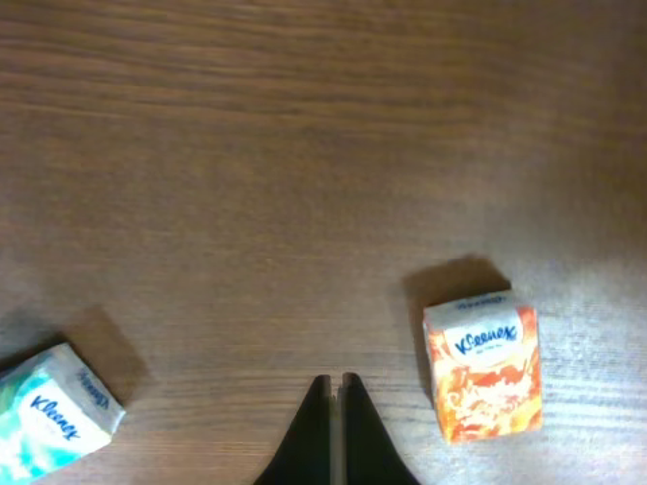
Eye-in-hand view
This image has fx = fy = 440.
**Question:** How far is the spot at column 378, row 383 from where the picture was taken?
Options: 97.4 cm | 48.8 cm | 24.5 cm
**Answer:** 24.5 cm

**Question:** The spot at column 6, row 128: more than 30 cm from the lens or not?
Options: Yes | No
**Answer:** No

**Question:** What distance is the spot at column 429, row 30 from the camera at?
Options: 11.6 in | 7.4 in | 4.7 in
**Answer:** 7.4 in

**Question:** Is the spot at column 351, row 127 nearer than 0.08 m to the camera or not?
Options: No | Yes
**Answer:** No

